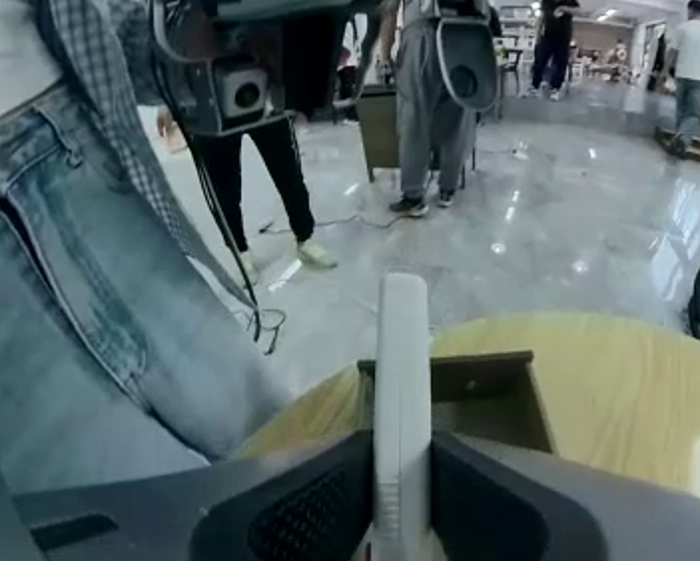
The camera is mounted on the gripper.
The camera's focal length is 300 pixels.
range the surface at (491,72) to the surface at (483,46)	0.15 m.
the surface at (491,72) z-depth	1.35 m.
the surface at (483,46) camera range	1.29 m.
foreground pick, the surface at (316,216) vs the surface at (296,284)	The surface at (296,284).
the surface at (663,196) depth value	1.66 m.
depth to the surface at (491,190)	2.10 m.
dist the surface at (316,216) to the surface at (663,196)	2.83 m.
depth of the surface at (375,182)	2.55 m.
